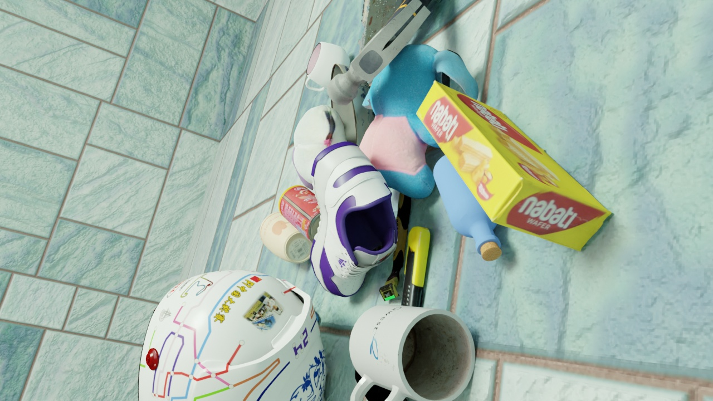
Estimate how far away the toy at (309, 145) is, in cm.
86.7
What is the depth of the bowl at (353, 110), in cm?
83.6
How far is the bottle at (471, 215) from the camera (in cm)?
50.5
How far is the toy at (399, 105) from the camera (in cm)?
66.0
